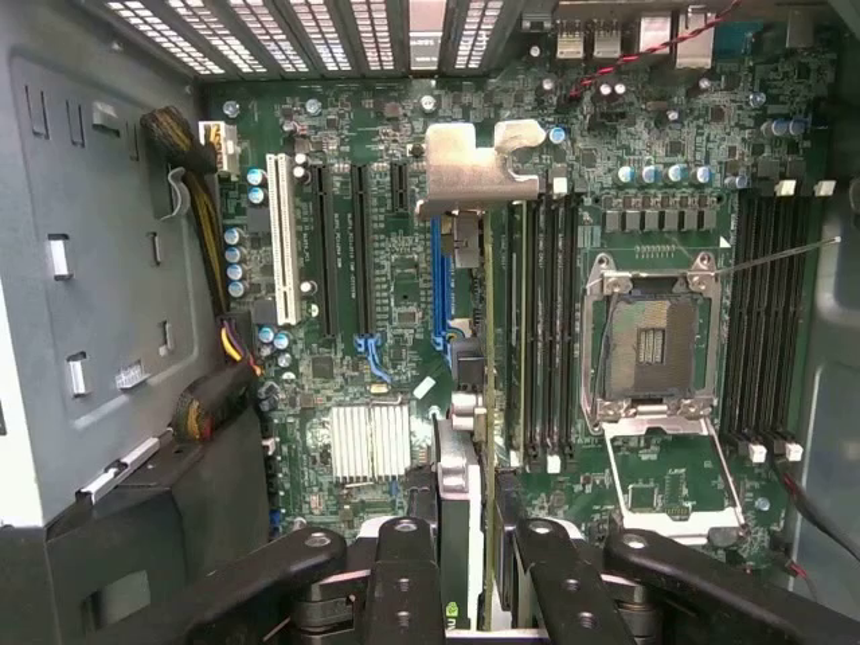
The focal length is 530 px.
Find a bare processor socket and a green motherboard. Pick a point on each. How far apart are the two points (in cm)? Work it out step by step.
Bare processor socket: at (652, 343), depth: about 29.3 cm
Green motherboard: at (390, 282), depth: about 28.5 cm
Difference across the image: about 14.8 cm
Depth difference = 29.3 - 28.5 = 0.8 cm
Straight-line distance = sqrt(difference across the image^2 + depth difference^2) = sqrt(14.8^2 + 0.8^2) = 14.8 cm
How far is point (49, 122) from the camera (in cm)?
16.1
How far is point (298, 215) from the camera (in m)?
0.28
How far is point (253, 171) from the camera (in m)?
0.27
